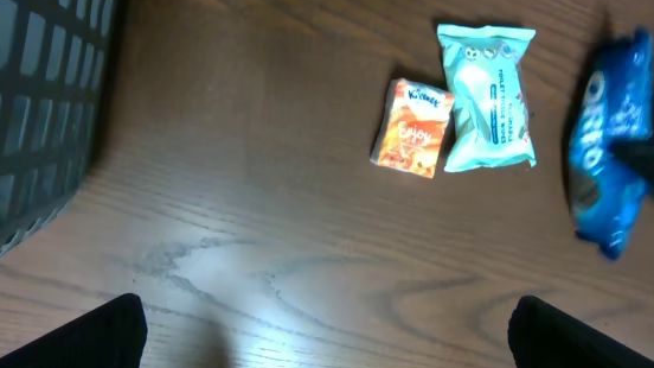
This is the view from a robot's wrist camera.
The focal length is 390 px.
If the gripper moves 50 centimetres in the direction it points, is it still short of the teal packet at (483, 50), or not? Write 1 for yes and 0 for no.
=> 0
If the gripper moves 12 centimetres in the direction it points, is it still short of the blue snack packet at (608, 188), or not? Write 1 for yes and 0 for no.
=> 1
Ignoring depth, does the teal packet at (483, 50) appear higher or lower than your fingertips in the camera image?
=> higher
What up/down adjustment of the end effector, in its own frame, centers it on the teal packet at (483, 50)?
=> up 3.1 centimetres
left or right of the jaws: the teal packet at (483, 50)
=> right
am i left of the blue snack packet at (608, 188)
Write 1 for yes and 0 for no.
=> 1
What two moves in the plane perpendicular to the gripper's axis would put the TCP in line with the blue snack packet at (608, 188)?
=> right 25.7 centimetres, down 8.5 centimetres
